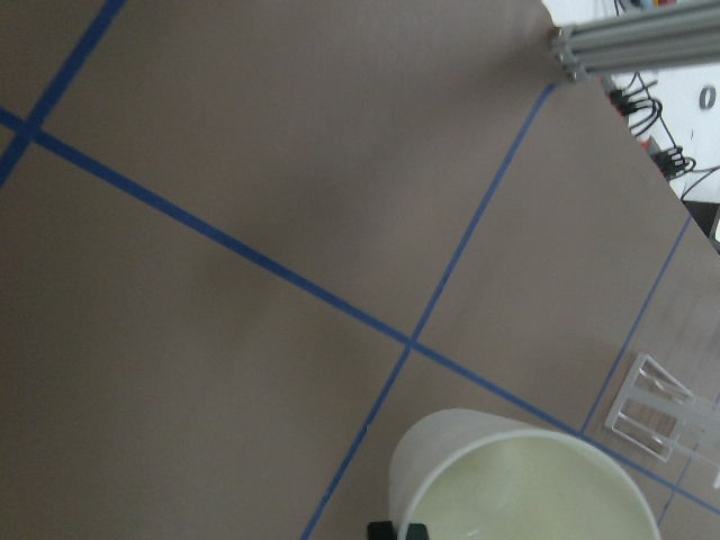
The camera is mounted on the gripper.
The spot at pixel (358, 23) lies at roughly 0.463 m from the camera.
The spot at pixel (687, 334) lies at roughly 0.951 m from the camera.
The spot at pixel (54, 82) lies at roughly 0.358 m from the camera.
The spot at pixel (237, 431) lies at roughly 0.512 m from the camera.
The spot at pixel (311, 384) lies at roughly 0.543 m from the camera.
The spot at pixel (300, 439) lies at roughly 0.557 m from the camera.
